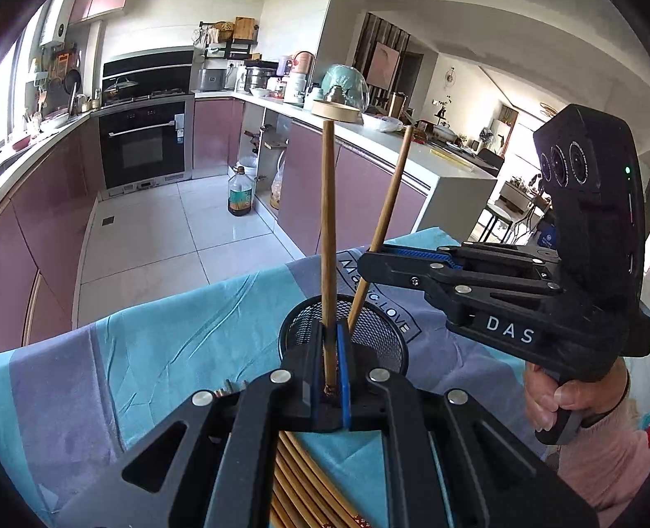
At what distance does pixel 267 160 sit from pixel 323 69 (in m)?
0.739

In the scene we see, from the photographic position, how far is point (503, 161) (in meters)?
2.298

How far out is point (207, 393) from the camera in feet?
0.217

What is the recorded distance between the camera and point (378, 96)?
296.7 centimetres

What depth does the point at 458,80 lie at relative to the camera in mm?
3297

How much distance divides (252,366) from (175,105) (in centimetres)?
206.3

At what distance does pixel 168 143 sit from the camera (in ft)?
5.241

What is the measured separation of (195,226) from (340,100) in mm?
1161

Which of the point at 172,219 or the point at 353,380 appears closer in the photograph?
the point at 353,380

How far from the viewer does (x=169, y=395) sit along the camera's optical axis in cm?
19.0

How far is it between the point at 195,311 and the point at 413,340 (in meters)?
0.273

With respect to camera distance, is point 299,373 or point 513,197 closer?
point 299,373

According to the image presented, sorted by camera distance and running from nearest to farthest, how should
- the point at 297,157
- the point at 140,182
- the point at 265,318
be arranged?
the point at 265,318, the point at 297,157, the point at 140,182

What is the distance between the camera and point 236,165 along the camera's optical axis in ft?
6.380

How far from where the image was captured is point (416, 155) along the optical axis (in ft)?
2.512

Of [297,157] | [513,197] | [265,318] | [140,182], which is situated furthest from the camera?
[513,197]

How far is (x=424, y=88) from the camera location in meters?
3.261

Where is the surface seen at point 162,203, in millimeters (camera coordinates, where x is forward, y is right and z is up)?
(1607, -1239, 459)

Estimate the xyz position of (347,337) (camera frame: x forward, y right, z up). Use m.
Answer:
(0.104, 0.009, -0.031)

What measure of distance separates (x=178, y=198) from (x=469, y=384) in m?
2.057

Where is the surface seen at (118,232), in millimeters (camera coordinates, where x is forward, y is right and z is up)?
(1281, -1386, 204)

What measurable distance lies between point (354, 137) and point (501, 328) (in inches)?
33.19
